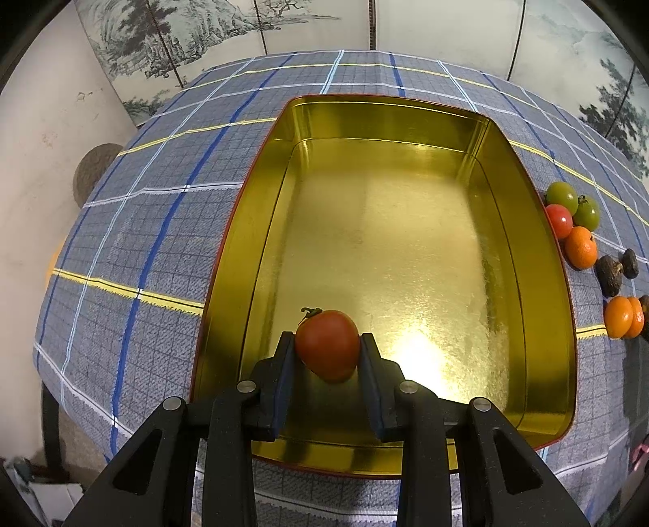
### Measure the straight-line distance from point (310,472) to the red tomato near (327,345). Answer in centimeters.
5.4

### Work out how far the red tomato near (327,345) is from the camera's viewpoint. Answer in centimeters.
10.5

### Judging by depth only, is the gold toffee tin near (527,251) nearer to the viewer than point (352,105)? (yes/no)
Yes

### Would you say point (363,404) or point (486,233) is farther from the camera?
point (486,233)

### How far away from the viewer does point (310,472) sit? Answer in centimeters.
6.6

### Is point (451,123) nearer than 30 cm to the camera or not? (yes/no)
Yes

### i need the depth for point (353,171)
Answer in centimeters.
18.7

